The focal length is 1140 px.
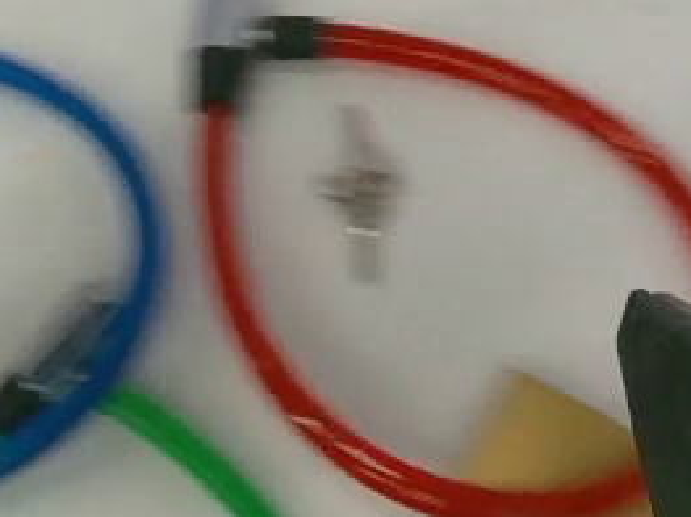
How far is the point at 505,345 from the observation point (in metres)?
0.40

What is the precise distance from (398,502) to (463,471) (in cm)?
2.5

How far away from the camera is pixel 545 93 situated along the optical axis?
42.6 cm

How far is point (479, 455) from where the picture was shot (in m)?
0.37

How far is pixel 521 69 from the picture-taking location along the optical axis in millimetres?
429

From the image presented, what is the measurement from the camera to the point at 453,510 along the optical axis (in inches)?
13.87

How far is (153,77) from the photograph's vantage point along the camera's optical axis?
0.44 m

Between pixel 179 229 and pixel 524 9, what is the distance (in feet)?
0.54

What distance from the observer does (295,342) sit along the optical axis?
0.40 m

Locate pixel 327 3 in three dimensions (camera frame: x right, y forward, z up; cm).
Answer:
(-0.8, 45.4, 10.3)

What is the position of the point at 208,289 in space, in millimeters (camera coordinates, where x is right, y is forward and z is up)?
(-49, 405, -11)

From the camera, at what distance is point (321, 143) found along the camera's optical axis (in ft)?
1.41

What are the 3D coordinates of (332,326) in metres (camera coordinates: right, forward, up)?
(-0.005, 0.400, -0.023)

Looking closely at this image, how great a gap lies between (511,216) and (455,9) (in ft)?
0.31

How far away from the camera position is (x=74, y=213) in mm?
418
